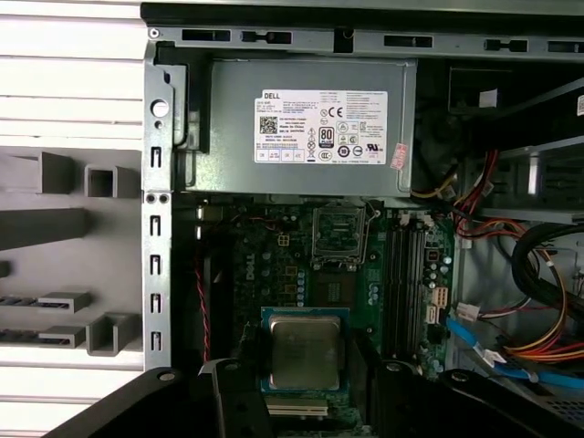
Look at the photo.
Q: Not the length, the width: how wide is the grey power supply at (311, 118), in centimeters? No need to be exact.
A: I'd say 8 centimeters.
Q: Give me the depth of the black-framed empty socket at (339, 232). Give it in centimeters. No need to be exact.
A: That's 36 centimeters.
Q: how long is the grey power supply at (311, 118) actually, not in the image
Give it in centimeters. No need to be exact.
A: I make the grey power supply at (311, 118) about 12 centimeters.
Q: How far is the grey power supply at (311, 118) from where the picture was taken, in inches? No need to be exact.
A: It's 8 inches away.
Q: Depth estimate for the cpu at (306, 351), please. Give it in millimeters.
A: The cpu at (306, 351) sits about 155 millimeters away.
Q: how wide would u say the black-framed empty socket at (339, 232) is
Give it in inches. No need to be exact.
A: Around 2 inches, I'd say.
